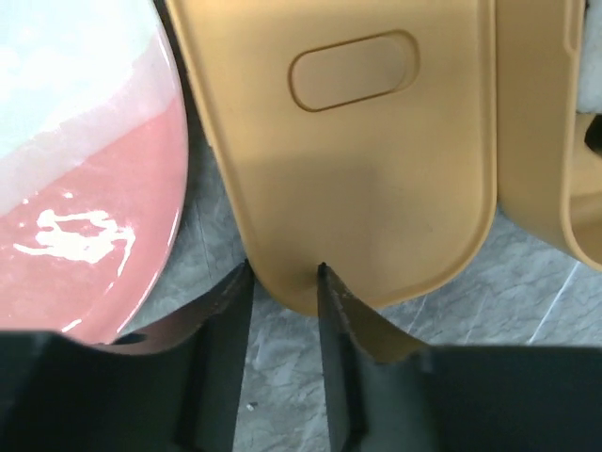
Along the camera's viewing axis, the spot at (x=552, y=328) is 198 mm out.
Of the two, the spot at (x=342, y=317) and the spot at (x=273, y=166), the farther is the spot at (x=273, y=166).
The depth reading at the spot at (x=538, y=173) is 123 mm.
